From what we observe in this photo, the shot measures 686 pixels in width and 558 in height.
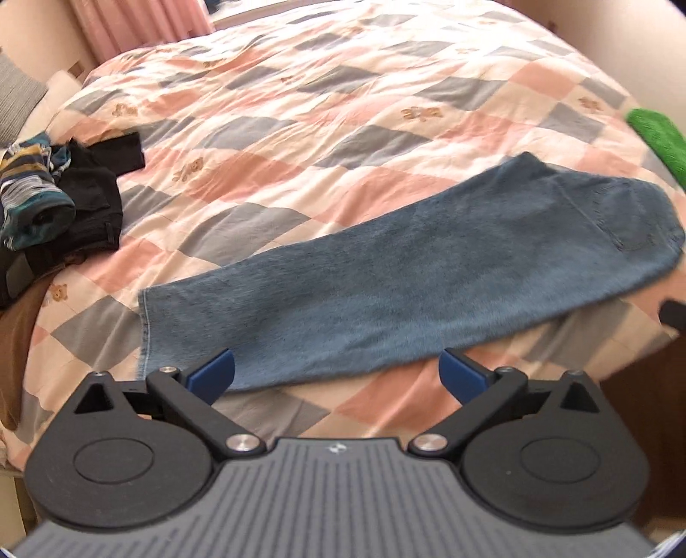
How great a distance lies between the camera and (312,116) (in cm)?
59.6

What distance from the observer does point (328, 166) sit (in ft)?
1.71

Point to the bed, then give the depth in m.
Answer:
(343, 98), 0.614 m

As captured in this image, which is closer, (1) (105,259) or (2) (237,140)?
(1) (105,259)

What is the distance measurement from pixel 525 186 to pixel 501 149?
0.13 m

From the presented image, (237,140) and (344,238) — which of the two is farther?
(237,140)

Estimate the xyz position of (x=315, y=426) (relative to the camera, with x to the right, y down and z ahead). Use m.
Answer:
(-0.025, 0.169, 0.324)

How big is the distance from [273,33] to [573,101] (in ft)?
3.06

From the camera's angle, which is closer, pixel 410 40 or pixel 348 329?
pixel 348 329

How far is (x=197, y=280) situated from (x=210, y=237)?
8.2 centimetres

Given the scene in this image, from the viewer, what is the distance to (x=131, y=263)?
44.3 cm

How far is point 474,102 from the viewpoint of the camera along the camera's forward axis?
0.56 m

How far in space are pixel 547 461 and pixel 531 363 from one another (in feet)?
1.12

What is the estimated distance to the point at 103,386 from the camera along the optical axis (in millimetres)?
74

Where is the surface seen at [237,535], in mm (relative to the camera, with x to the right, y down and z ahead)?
(-16, 41, 35)

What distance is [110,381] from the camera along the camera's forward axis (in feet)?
0.25

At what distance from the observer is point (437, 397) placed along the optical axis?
0.32m

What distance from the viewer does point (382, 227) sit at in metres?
0.41
